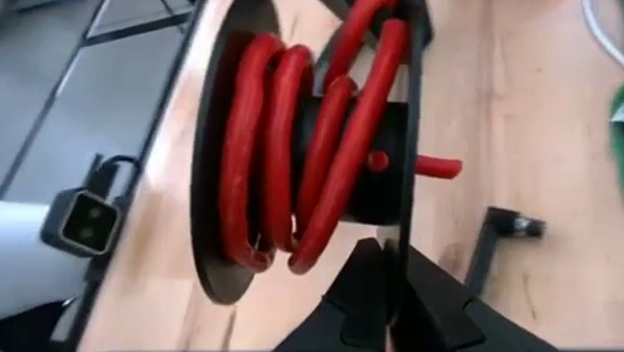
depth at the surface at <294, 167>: 100 mm
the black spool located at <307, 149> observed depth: 100 mm
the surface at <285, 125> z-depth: 97 mm
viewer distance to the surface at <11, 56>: 2905 mm
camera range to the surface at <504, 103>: 291 mm
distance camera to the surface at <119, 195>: 409 mm
